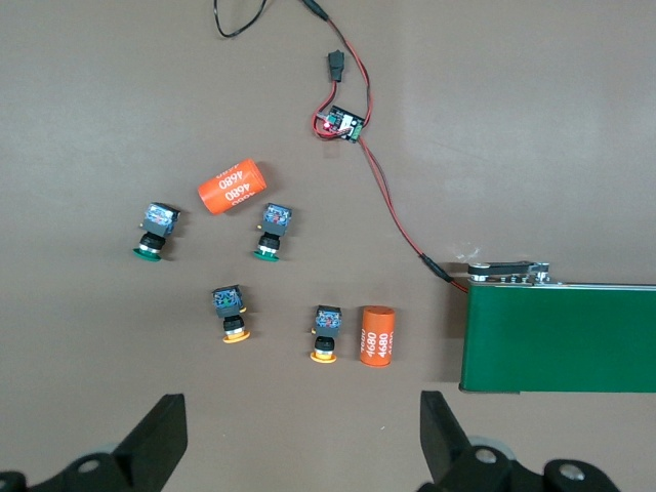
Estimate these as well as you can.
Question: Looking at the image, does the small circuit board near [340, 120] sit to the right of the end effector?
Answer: yep

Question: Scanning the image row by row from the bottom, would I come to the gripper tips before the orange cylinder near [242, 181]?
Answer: yep

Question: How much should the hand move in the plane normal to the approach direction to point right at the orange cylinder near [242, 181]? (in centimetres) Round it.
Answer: left 11 centimetres, then up 12 centimetres

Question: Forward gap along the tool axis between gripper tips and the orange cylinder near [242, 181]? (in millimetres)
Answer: 366 millimetres

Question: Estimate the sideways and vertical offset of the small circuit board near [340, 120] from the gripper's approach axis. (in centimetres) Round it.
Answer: right 2 centimetres, then up 21 centimetres

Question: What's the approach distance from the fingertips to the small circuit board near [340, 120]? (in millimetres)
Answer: 396 millimetres

